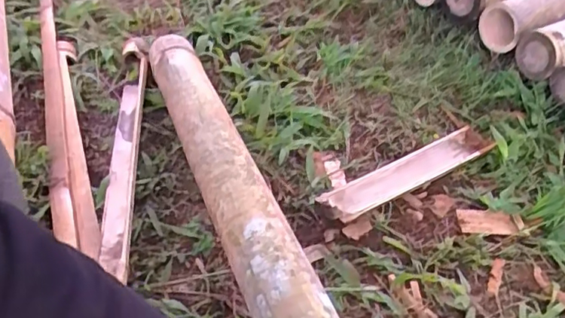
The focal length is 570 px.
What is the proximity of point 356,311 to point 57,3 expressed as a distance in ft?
2.861

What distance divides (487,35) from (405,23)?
0.162m

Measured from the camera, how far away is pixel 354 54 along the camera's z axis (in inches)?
39.40

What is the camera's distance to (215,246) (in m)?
0.678

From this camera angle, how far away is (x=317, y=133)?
84.5 cm

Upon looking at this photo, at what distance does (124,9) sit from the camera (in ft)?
3.514

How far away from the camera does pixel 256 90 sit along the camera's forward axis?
0.904 meters

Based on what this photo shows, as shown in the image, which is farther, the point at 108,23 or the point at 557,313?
the point at 108,23

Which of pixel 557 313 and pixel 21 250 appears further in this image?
pixel 557 313

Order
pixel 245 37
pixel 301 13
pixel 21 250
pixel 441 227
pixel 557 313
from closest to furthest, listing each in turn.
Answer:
pixel 21 250 < pixel 557 313 < pixel 441 227 < pixel 245 37 < pixel 301 13

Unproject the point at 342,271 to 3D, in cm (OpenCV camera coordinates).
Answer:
(7.0, 13.1, 66.8)

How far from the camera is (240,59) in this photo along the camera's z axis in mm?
973

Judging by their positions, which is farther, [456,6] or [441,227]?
[456,6]

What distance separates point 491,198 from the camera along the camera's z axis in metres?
0.786

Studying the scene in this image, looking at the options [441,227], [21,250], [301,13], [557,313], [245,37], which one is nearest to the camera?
[21,250]

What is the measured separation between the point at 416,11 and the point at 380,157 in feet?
1.366

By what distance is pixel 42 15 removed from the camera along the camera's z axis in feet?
3.321

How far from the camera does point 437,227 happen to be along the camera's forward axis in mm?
747

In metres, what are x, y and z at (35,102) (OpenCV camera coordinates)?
(-0.366, -0.083, 0.851)

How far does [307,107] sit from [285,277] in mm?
420

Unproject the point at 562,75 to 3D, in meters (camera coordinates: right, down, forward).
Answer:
(0.439, -0.131, 0.900)

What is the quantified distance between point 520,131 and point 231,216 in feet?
1.697

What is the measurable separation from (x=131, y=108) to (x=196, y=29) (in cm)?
22.9
